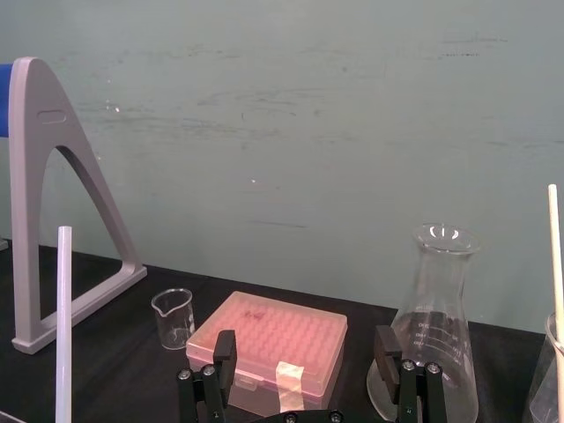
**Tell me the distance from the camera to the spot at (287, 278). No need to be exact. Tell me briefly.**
Around 0.76 m.

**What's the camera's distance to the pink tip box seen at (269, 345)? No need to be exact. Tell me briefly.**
Around 0.28 m.

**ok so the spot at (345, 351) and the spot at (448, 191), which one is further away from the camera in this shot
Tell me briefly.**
Looks like the spot at (448, 191).

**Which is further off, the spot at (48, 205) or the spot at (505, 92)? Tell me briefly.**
Probably the spot at (48, 205).

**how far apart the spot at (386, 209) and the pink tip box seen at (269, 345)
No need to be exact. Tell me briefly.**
Close to 0.42 m.

